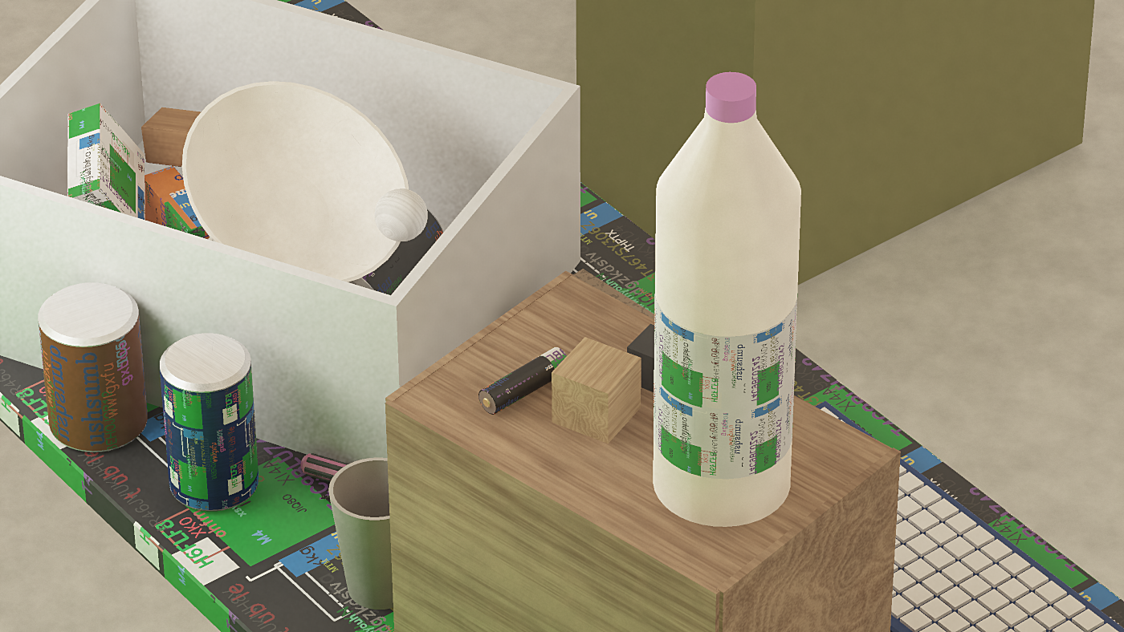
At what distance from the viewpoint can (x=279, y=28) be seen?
3.385 m

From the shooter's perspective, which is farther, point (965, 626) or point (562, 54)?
point (562, 54)

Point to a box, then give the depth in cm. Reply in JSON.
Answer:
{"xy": [104, 163], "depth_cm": 329.4}

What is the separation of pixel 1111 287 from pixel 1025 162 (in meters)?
0.227

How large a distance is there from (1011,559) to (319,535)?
0.502 meters

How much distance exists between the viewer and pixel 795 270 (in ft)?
8.623

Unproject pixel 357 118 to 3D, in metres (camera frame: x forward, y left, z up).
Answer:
(3.279, 0.156, 0.151)

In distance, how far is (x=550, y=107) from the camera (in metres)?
3.268

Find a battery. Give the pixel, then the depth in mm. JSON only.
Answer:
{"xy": [520, 382], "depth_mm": 2808}

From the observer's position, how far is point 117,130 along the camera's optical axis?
10.950 ft

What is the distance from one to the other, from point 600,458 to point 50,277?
62.5 cm

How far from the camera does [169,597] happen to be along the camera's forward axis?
14.573 feet

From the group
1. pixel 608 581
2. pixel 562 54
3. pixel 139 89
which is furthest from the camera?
pixel 562 54

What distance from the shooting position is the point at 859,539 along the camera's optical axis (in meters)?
2.784

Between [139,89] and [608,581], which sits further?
[139,89]

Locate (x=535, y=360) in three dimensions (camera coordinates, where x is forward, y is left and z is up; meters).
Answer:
(2.823, 0.017, -0.029)

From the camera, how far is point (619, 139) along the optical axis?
16.002 feet

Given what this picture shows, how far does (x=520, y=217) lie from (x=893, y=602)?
0.432 meters

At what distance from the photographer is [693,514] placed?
2721 mm
